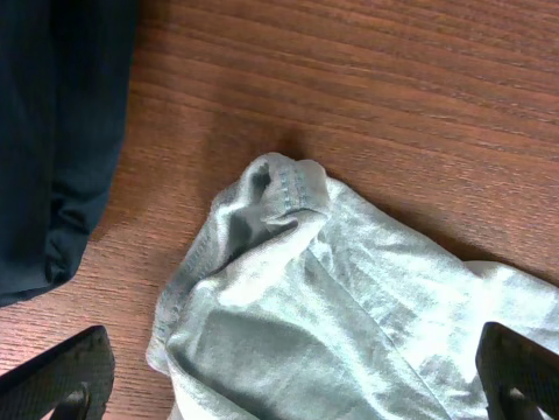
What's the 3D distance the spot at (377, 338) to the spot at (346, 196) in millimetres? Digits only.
65
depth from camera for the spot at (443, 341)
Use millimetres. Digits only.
164
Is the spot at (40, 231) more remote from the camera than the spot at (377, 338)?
no
